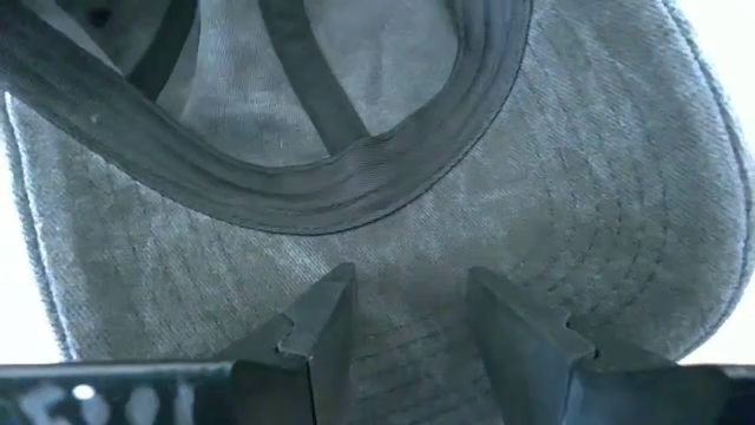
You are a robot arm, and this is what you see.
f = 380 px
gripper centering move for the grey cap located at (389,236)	Left: 8 millimeters; up: 13 millimeters
